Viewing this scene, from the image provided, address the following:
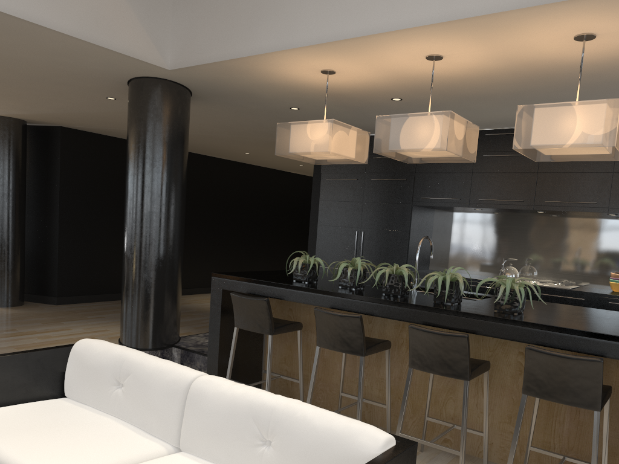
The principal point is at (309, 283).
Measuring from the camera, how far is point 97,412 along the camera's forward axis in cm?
268

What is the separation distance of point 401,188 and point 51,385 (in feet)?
16.1

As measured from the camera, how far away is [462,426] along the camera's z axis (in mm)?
3075

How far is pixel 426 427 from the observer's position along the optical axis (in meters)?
3.67

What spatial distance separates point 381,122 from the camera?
3698 mm

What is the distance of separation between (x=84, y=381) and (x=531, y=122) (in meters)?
2.88

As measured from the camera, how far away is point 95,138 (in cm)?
851

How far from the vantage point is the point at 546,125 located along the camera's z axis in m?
3.07

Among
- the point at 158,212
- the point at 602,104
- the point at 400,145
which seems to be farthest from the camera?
the point at 158,212

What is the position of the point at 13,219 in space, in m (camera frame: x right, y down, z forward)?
(-4.31, -0.93, 7.77)

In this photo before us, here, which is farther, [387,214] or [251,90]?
[387,214]

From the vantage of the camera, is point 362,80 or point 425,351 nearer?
point 425,351

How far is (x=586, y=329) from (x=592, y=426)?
2.78 ft

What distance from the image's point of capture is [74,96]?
5913mm

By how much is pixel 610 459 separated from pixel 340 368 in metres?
1.95

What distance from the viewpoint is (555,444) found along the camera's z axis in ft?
11.1

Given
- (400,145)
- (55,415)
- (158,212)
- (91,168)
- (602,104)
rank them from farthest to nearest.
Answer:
(91,168)
(158,212)
(400,145)
(602,104)
(55,415)

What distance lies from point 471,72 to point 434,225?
10.8 ft

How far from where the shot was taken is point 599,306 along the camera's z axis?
5443 mm

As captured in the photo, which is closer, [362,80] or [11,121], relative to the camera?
[362,80]

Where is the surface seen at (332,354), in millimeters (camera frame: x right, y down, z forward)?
(185, 583, 4363)

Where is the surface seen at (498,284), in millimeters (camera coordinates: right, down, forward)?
(1198, 11, 3384)

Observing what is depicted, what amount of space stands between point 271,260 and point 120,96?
22.5ft
